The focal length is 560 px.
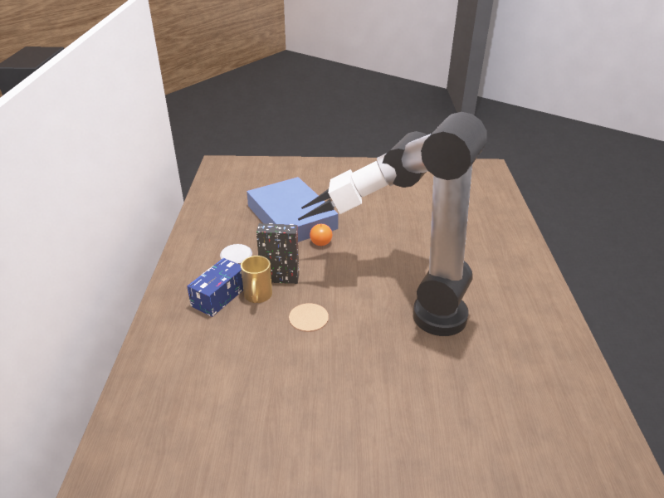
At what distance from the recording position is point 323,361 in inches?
48.24

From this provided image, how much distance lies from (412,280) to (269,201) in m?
0.500

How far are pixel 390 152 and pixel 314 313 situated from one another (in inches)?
16.59

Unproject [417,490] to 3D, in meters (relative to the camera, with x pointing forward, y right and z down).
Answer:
(0.985, 0.150, 0.426)

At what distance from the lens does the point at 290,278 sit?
1428 mm

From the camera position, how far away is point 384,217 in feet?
5.560

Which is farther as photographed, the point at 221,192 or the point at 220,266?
the point at 221,192

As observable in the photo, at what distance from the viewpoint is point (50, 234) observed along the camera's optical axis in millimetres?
1148

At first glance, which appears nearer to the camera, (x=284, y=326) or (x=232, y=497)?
(x=232, y=497)

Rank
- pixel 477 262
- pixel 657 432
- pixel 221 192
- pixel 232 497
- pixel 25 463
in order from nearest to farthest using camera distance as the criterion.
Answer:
pixel 232 497, pixel 25 463, pixel 477 262, pixel 221 192, pixel 657 432

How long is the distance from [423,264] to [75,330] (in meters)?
0.878

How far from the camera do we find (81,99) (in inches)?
50.42

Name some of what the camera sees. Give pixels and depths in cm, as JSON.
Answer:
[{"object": "box", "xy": [280, 251], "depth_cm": 137.7}, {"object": "coaster", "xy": [308, 317], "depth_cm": 133.1}, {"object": "mug", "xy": [258, 281], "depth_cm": 133.8}]

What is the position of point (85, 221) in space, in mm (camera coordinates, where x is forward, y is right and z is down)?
(1306, -579, -65)

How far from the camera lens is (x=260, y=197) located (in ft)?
5.492

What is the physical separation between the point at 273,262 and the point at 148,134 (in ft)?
2.189

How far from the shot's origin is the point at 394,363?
4.012 ft

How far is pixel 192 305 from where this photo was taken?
1358mm
